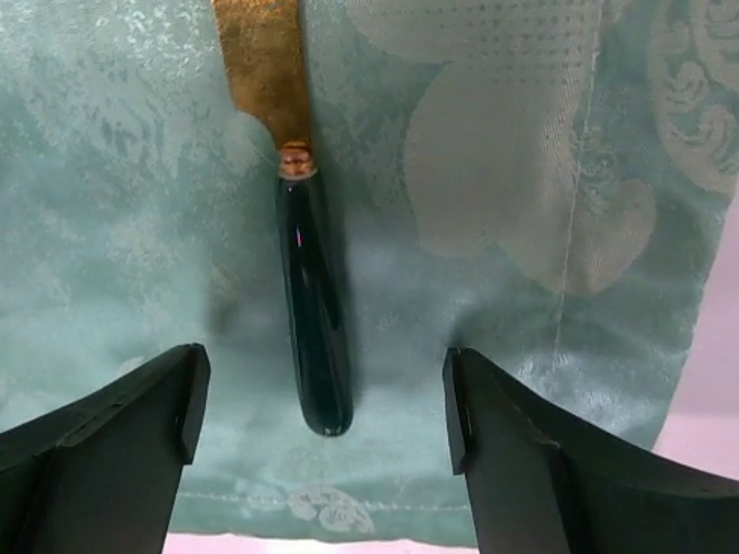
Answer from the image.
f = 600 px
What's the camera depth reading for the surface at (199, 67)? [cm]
11.5cm
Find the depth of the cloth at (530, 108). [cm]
11.4cm
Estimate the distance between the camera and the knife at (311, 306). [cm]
14.0cm
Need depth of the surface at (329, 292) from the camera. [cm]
14.0cm
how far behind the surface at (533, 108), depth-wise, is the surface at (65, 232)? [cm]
2.8cm
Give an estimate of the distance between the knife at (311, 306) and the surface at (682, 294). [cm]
8.5cm
